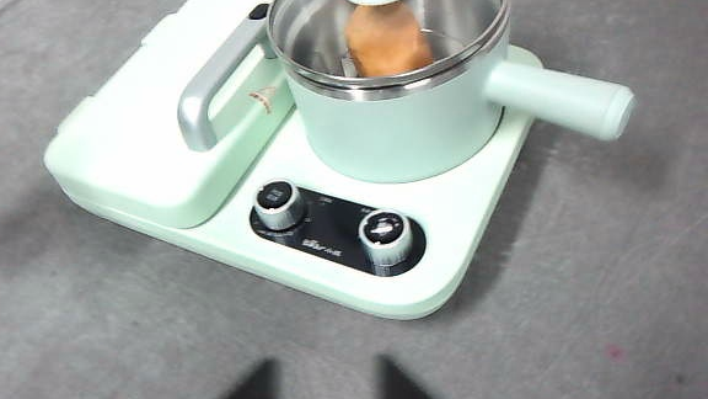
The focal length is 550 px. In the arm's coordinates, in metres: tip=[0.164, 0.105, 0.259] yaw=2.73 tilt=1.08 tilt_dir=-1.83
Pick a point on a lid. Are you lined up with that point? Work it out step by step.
Lid: at (389, 4)
Where the gripper would land if lowered vertically: below the picture
Gap right in the picture ~ 0.020 m
Gap up in the picture ~ 0.286 m
Picture right, in the arm's axes = (cos(yaw), sin(yaw)) = (cos(2.73), sin(2.73)) = (-0.916, 0.400)
Picture up, in the arm's axes = (-sin(yaw), cos(yaw)) = (-0.400, -0.916)
Move = gap right * picture right + gap up * picture up = 0.020 * (-0.916, 0.400) + 0.286 * (-0.400, -0.916) = (-0.133, -0.254) m
Goal = tip + move = (0.164, 0.105) + (-0.133, -0.254) = (0.031, -0.149) m
Distance to move = sqrt((-0.133)**2 + (-0.254)**2) = 0.287 m
Lined up (within 0.02 m)? 0.287 >= 0.02, so no
